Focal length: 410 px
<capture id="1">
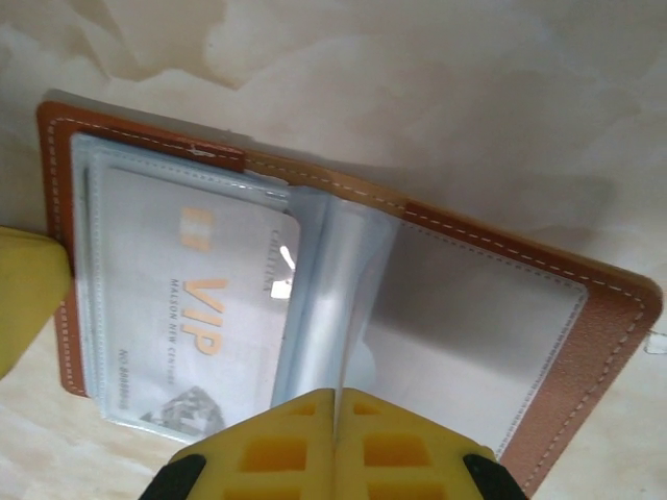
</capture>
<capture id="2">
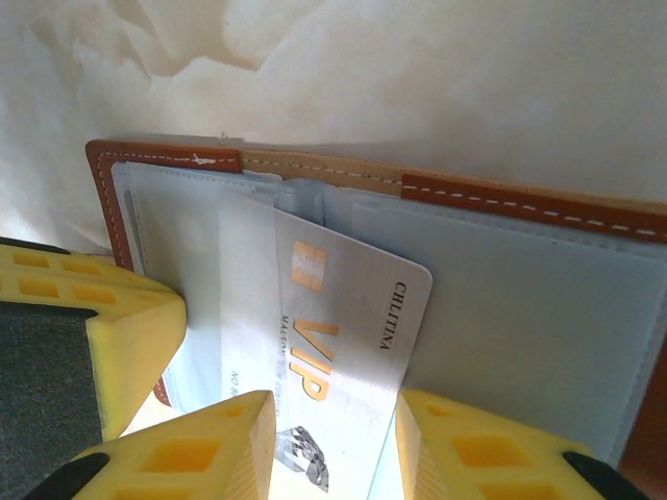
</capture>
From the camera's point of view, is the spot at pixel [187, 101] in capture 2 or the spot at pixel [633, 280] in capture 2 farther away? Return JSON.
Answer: {"value": "spot at pixel [187, 101] in capture 2"}
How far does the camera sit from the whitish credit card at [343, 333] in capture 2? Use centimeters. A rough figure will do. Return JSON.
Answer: {"value_cm": 10}
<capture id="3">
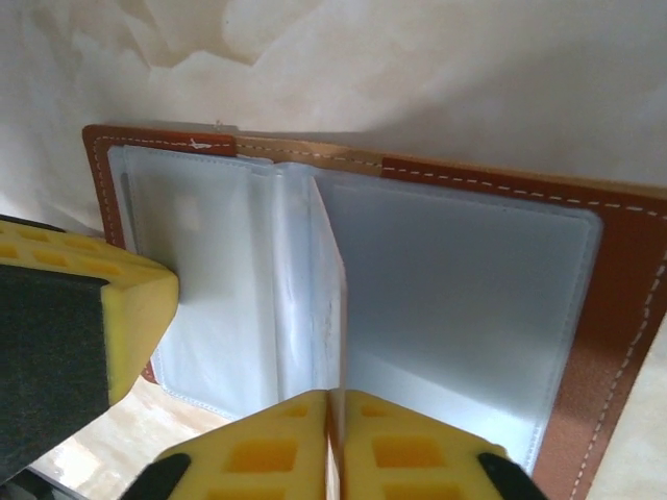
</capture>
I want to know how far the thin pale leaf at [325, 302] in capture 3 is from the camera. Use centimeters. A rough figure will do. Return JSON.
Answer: {"value_cm": 11}
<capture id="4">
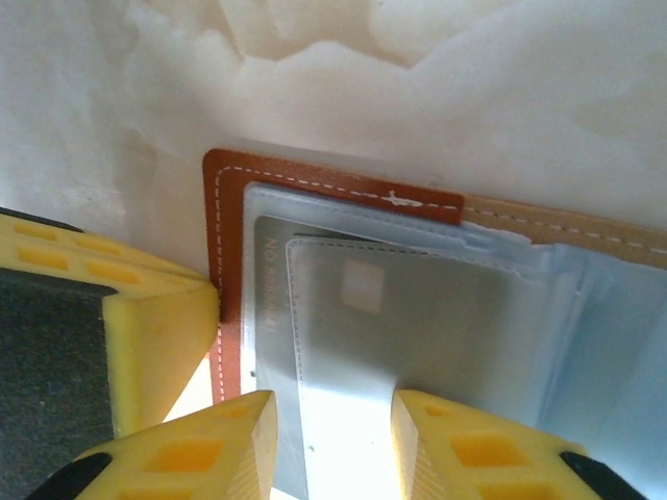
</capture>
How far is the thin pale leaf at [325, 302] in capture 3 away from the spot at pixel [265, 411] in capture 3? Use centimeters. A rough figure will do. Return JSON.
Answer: {"value_cm": 4}
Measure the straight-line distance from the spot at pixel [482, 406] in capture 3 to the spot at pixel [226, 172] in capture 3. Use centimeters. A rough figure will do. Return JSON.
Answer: {"value_cm": 10}
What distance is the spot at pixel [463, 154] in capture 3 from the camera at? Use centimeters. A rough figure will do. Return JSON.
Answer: {"value_cm": 9}
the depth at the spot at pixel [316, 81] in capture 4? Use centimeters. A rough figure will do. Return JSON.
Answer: {"value_cm": 8}
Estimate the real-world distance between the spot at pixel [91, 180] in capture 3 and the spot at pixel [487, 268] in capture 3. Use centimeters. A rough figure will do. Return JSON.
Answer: {"value_cm": 13}
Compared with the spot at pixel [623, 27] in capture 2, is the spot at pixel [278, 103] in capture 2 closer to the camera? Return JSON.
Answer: {"value": false}
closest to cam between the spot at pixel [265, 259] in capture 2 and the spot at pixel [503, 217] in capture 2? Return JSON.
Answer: {"value": "spot at pixel [503, 217] in capture 2"}
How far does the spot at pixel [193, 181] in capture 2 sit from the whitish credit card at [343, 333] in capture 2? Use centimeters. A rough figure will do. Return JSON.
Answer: {"value_cm": 6}
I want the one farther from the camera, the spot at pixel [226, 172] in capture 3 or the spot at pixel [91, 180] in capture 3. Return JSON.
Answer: {"value": "spot at pixel [91, 180] in capture 3"}
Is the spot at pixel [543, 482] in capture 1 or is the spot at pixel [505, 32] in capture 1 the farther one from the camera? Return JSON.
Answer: {"value": "spot at pixel [543, 482] in capture 1"}
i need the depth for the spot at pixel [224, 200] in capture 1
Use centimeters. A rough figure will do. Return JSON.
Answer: {"value_cm": 11}
